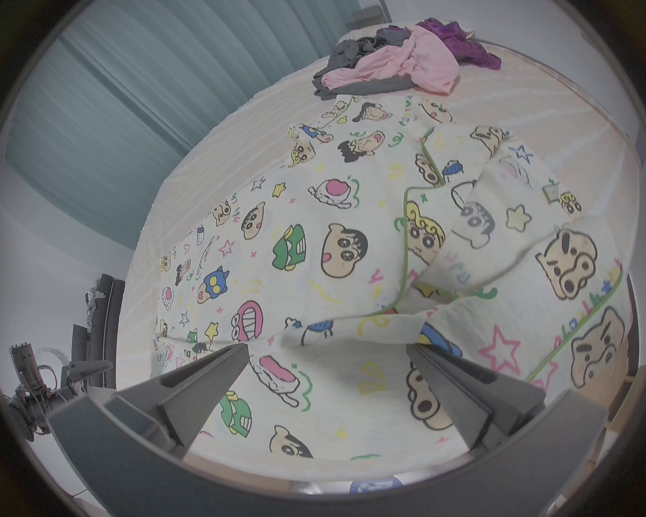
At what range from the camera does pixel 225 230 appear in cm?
23.5

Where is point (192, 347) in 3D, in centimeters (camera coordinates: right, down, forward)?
(-14.9, 10.2, 15.8)

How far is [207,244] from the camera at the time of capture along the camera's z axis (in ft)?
0.814

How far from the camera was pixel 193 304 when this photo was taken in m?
0.210

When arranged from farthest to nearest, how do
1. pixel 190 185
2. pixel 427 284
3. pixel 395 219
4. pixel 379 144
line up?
pixel 190 185, pixel 379 144, pixel 395 219, pixel 427 284

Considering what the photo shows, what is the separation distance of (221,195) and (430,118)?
35.9cm

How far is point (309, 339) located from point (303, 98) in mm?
550

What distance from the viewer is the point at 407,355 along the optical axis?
3.50 inches

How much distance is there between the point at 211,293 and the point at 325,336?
0.172 meters

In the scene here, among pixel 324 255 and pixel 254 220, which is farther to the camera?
pixel 254 220

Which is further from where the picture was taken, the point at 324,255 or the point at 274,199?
the point at 274,199

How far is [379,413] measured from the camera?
8.2 centimetres

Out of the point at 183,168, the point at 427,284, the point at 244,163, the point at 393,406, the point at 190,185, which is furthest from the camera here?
the point at 183,168

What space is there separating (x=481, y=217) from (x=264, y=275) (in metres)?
0.204

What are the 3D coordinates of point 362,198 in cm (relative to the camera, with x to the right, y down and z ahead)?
(3.8, -5.7, 16.0)

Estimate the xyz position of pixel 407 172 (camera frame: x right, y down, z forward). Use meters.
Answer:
(0.081, -0.081, 0.146)

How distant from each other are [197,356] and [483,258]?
27.7cm

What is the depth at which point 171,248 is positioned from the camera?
1.092ft

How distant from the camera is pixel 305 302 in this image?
14.0cm

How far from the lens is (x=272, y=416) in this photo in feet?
0.347

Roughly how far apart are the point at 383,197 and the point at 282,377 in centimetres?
17.1

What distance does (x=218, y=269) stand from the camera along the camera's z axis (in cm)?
21.3

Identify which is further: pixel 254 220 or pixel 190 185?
pixel 190 185
